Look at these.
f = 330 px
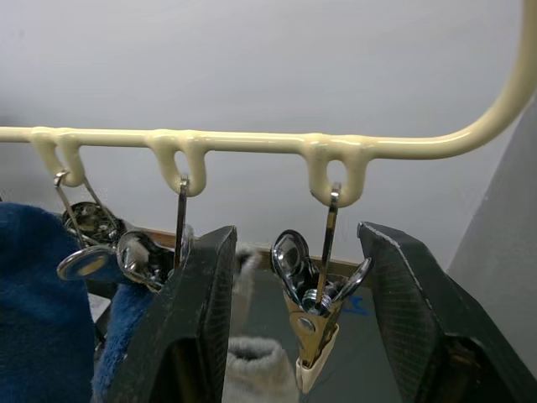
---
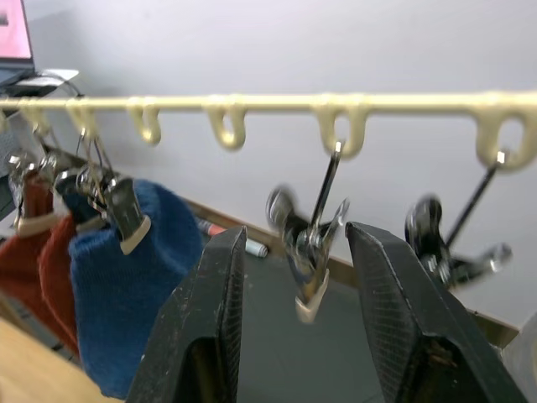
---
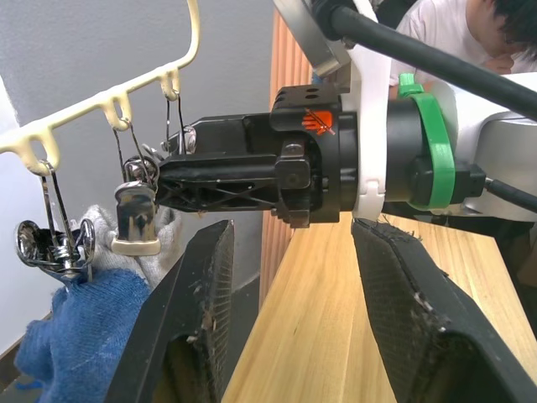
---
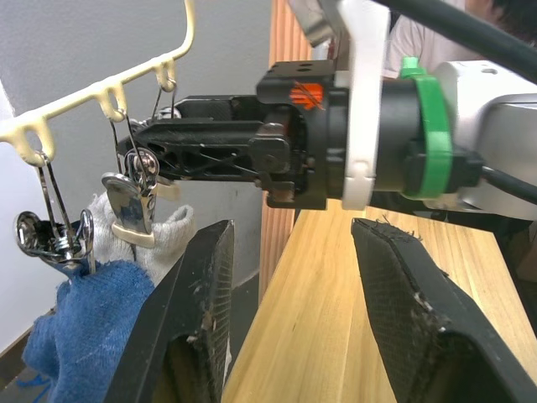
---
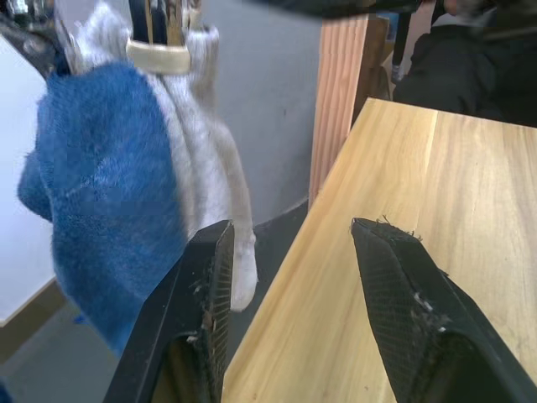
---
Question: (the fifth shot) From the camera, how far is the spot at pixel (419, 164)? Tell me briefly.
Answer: The camera is 384 millimetres from the spot at pixel (419, 164).

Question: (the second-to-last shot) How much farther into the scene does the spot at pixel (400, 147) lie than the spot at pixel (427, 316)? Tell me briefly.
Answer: Close to 55 millimetres.

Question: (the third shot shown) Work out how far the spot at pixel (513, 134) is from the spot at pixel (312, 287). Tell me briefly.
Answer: Just about 326 millimetres.

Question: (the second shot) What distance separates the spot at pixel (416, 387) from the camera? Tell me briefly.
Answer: Looks like 65 millimetres.

